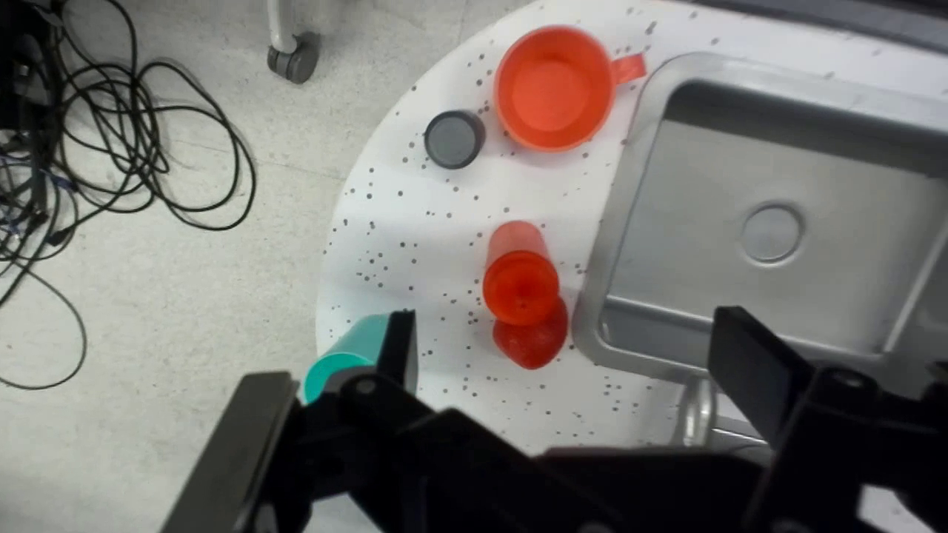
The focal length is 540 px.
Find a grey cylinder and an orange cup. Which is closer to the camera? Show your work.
Grey cylinder: at (455, 138), depth ≈ 26.0 cm
Orange cup: at (556, 89), depth ≈ 29.6 cm
Compare the depths: 26.0 < 29.6
Answer: grey cylinder
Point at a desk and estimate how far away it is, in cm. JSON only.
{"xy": [436, 245], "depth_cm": 33.1}
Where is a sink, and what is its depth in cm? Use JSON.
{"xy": [689, 222], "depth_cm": 37.1}
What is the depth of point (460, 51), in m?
0.300
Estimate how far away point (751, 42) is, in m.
0.278
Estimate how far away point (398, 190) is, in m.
0.324
